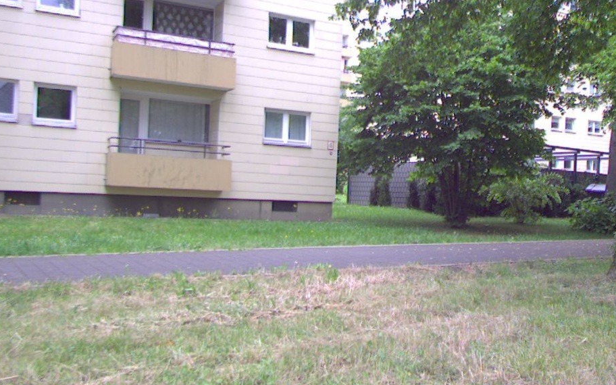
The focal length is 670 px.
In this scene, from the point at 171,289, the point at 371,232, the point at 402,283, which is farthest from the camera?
the point at 371,232

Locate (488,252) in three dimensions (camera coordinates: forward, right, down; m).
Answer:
(11.77, 3.23, 1.03)

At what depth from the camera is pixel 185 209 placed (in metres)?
18.4

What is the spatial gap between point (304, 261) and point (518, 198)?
14354mm

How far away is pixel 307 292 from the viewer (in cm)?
739

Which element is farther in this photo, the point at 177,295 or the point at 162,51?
the point at 162,51

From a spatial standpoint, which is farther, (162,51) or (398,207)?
(398,207)

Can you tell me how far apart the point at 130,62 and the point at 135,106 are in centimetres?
205

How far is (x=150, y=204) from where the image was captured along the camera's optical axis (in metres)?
18.1

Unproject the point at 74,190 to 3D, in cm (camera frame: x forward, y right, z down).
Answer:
(1734, -574, -5)

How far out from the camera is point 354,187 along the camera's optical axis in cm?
3036

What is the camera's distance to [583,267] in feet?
33.2

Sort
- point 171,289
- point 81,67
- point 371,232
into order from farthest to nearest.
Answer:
point 81,67, point 371,232, point 171,289

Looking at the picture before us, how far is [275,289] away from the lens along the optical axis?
741cm

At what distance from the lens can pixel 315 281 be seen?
26.1ft

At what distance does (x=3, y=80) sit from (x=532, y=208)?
1877 cm

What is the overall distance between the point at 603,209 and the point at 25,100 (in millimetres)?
15711

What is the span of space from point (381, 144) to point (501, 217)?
274 inches

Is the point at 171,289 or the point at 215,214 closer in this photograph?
the point at 171,289

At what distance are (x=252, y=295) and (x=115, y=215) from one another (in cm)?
1054

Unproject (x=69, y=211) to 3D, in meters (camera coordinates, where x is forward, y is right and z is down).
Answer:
(17.25, -5.82, 0.46)

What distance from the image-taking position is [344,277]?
816cm

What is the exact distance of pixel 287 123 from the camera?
19649 millimetres
